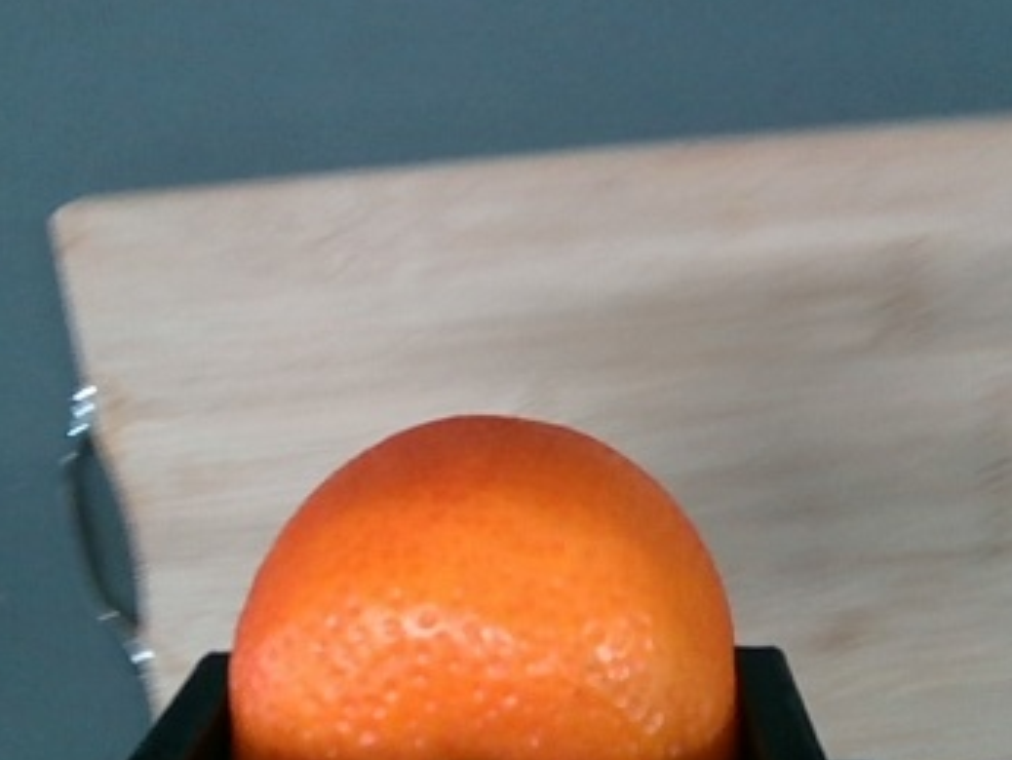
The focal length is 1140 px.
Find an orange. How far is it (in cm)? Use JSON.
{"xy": [484, 705], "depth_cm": 12.4}
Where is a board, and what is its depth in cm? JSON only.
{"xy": [797, 422], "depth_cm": 38.3}
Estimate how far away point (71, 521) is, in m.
0.403
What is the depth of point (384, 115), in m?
0.368
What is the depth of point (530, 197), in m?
0.363
